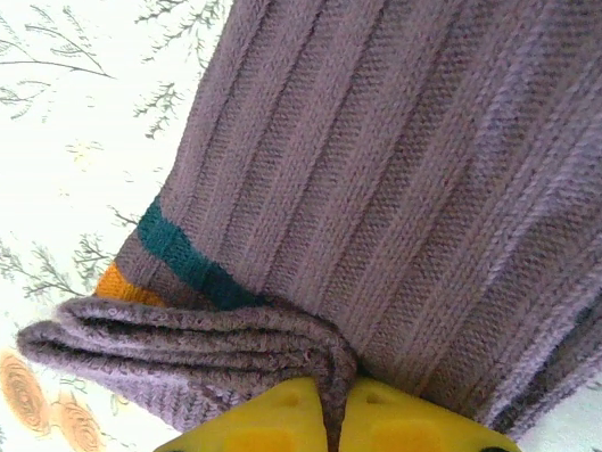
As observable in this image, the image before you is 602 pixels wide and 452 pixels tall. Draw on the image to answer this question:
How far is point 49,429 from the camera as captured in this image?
0.188 m

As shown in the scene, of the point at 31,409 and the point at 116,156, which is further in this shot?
the point at 31,409

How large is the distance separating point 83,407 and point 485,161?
16.7cm

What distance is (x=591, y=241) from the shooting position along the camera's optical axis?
0.060 metres

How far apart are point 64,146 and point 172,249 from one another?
0.058 meters

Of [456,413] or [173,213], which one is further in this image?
[173,213]

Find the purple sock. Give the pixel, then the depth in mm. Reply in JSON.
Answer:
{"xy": [438, 150], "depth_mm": 69}

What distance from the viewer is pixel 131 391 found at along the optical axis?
4.52 inches

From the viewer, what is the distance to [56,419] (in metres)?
0.182

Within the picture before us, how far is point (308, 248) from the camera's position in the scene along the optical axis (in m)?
0.086

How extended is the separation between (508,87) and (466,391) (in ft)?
0.163

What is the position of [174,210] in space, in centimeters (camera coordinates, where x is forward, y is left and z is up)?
(10.6, 2.9, 0.4)

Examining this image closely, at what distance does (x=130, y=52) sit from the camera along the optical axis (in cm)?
11.3

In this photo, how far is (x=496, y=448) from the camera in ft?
0.199

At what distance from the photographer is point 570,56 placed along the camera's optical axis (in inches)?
2.28

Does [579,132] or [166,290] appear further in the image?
[166,290]

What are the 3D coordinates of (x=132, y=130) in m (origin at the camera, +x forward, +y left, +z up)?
(0.119, 0.044, 0.025)
